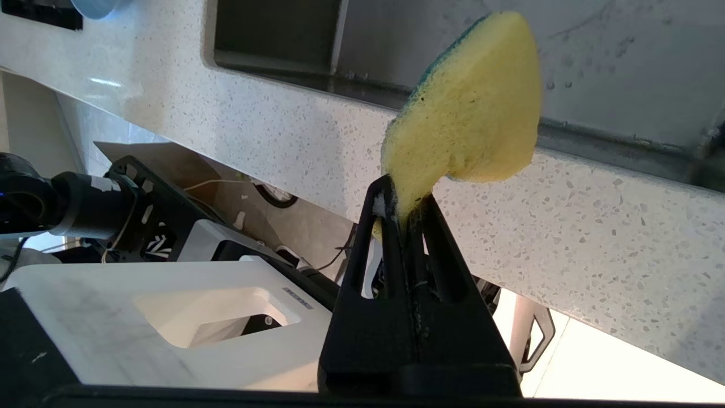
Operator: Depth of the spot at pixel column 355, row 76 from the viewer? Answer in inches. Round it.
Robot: 22 in
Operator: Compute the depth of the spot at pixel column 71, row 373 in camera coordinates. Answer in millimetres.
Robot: 169 mm
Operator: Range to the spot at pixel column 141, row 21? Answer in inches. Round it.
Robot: 18 in
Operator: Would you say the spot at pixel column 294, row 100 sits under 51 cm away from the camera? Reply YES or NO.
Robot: YES
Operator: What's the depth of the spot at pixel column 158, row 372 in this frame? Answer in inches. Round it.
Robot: 8 in
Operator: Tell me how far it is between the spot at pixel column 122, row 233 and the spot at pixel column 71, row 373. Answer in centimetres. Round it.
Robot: 39 cm
